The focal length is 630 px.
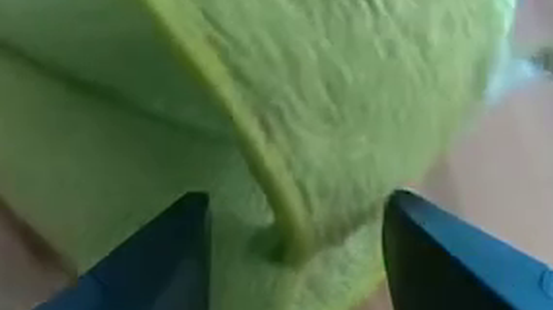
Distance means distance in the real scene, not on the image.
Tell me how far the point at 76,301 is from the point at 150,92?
6.4 cm

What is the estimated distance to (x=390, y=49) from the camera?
0.107 m

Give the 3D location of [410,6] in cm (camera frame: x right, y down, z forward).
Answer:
(2.3, -2.6, 10.9)

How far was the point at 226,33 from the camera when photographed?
9.5 centimetres

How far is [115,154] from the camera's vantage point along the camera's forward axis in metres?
0.123

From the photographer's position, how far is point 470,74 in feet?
0.394

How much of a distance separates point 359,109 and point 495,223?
0.074m

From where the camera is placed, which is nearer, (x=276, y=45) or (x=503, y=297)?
(x=503, y=297)

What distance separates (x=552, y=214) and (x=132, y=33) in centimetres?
11.9

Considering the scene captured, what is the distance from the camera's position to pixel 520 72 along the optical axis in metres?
0.197

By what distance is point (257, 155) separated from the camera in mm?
96

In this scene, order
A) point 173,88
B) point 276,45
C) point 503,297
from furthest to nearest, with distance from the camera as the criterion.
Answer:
point 173,88
point 276,45
point 503,297

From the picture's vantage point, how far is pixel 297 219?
0.102m

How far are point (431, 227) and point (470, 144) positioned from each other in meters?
0.088

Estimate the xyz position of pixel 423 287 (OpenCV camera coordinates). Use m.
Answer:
(0.020, 0.018, 0.090)

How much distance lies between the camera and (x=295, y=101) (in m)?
0.099

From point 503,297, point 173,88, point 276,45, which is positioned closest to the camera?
point 503,297

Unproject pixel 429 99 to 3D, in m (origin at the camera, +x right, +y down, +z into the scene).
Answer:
(0.027, -0.010, 0.115)

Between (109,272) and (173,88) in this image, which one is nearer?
(109,272)

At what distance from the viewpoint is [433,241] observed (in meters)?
0.086

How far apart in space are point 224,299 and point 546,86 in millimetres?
133

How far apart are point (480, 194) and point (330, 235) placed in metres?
0.070

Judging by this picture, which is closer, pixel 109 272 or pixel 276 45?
pixel 109 272
